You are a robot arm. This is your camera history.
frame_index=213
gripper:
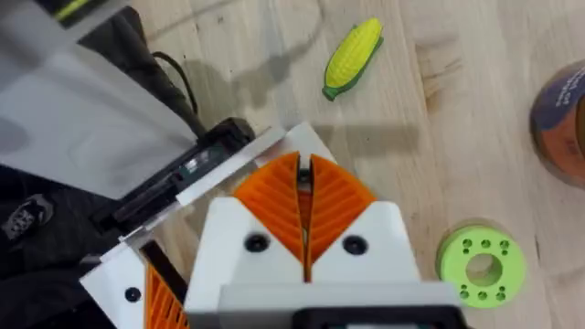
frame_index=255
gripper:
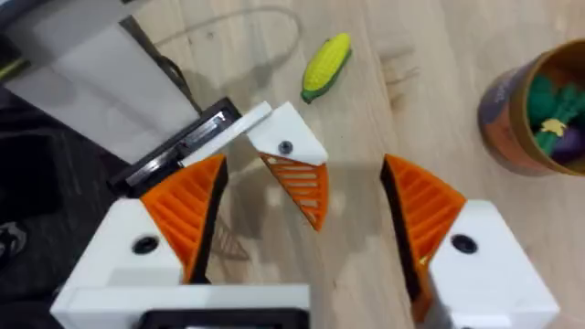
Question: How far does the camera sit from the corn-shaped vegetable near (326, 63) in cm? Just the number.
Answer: 38.9

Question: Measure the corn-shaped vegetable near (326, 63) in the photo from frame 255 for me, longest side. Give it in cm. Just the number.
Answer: 9.6

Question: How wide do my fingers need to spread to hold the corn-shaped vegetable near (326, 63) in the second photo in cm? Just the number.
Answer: 3.6

